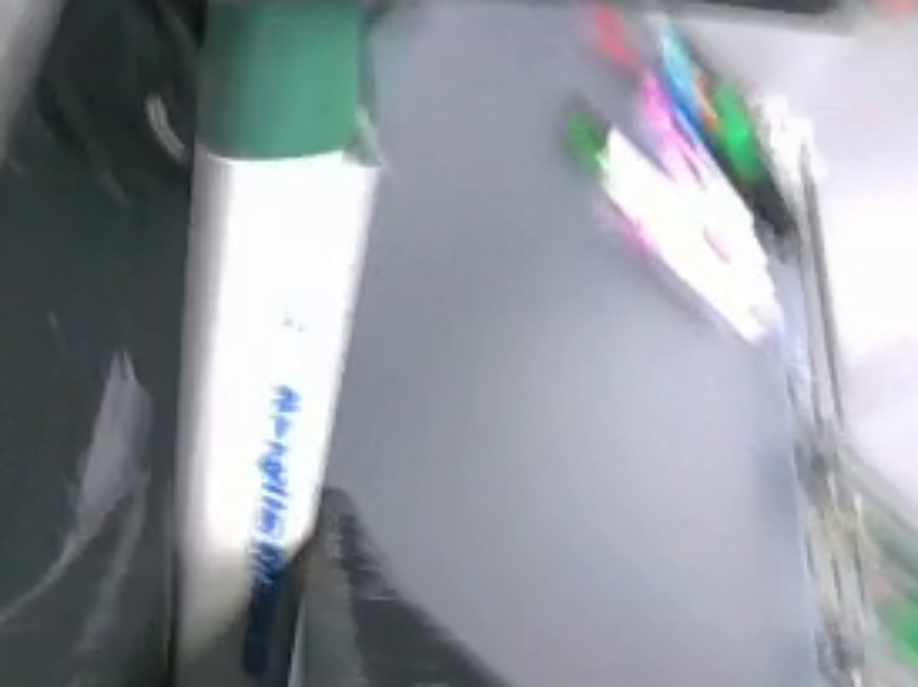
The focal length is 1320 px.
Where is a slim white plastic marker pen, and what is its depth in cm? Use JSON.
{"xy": [283, 152], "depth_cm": 9.8}
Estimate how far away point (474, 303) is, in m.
0.577
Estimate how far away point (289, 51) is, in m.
0.092
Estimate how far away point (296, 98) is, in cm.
9.5
